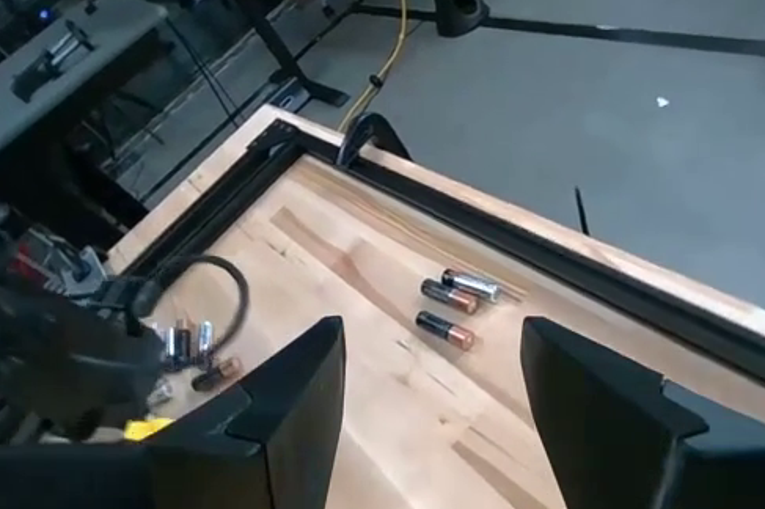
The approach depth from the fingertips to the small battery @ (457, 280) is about 275 mm.
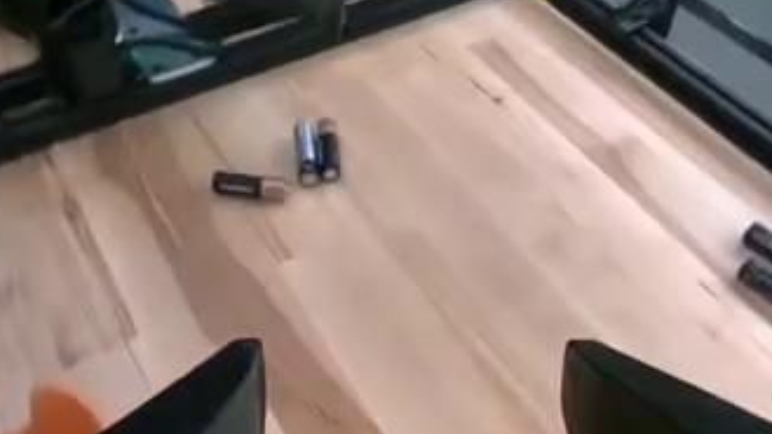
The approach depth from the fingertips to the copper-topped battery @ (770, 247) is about 321 mm.
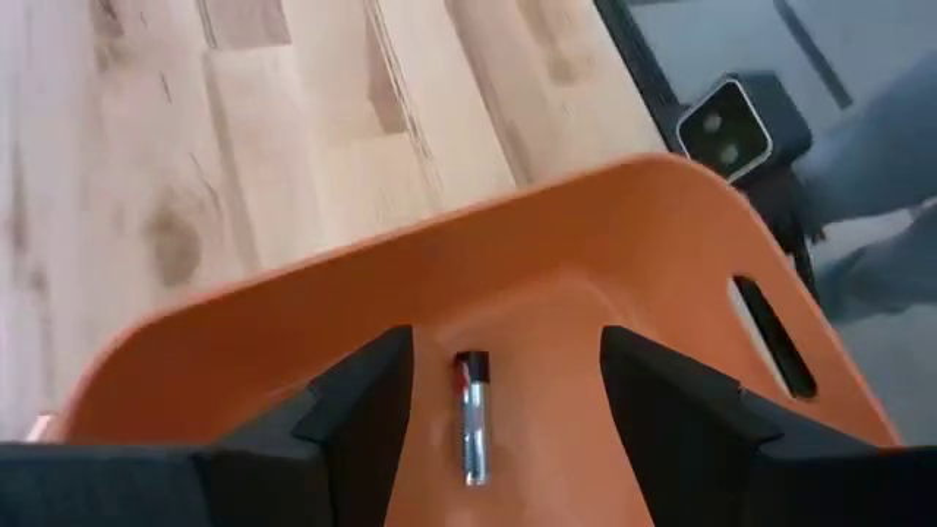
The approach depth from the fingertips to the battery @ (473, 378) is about 67 mm.
